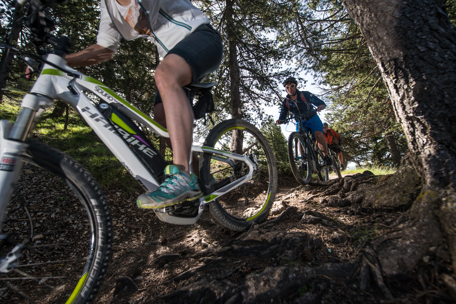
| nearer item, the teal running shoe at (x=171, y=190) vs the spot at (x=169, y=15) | The teal running shoe at (x=171, y=190). |
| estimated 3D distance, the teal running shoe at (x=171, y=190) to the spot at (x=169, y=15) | 825 millimeters. |
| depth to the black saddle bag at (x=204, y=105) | 1231 millimeters. |
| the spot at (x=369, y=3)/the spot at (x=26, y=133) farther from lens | The spot at (x=369, y=3). |
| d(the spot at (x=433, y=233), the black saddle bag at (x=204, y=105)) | 1068 millimeters. |
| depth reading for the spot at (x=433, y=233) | 811 millimeters. |
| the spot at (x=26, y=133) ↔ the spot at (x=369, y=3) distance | 1538 millimeters. |
